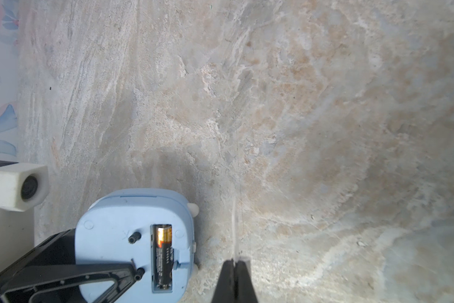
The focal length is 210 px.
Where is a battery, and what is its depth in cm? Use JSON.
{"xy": [164, 251], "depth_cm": 16.9}
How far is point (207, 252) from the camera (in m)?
0.20
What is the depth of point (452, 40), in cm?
12.1
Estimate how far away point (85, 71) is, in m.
0.33
